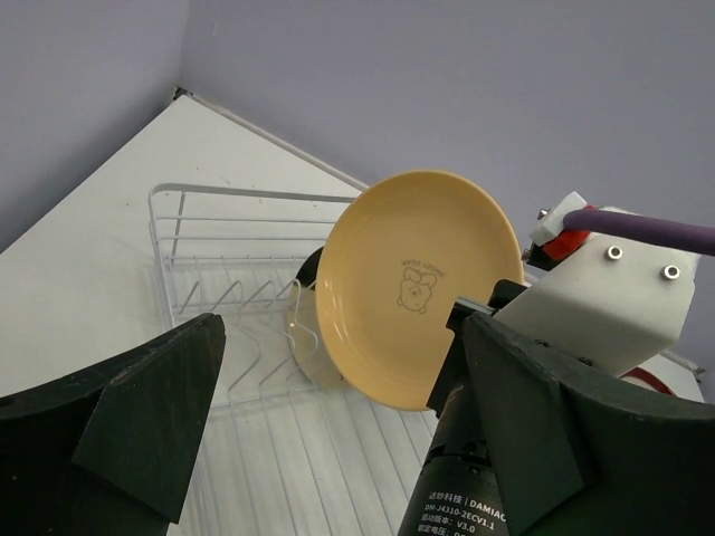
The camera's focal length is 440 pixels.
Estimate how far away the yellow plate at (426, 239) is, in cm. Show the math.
Real size ≈ 18.5 cm
Edge pixels: (340, 369), (477, 187)
Size in the image = √((477 - 340)² + (369 - 187)²) = 228 px
Distance from the camera = focal length · real size / size in the image = 440 · 18.5 / 228 = 35.7 cm
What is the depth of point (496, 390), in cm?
11.9
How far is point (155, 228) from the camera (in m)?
0.389
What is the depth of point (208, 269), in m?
0.502
